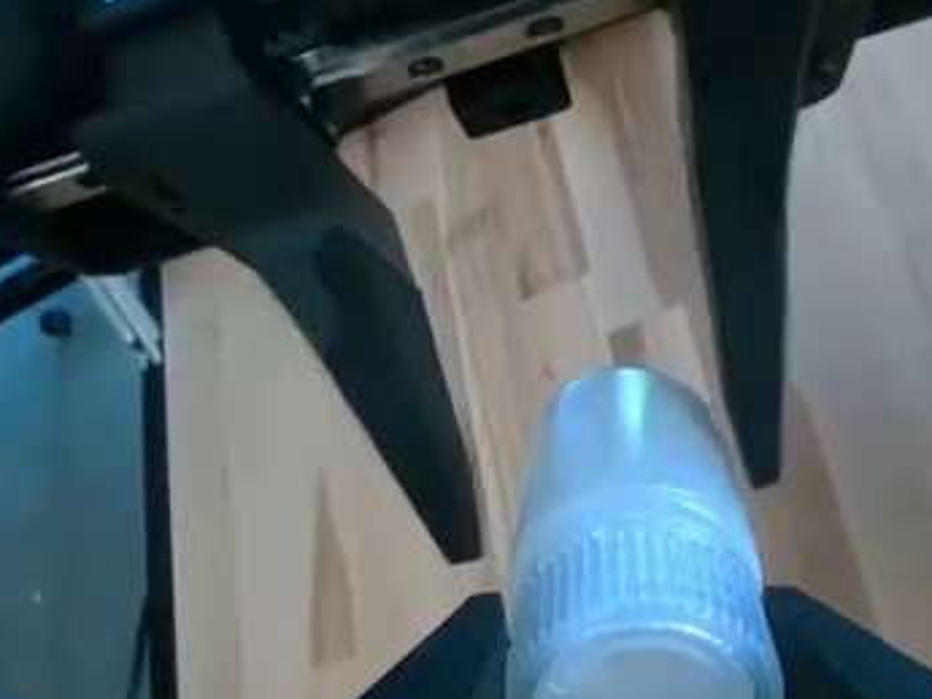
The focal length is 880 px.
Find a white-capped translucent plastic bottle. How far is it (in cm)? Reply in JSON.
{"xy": [641, 665], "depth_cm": 8.9}
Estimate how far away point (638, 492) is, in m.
0.103
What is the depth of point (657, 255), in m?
0.474
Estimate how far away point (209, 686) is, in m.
0.522
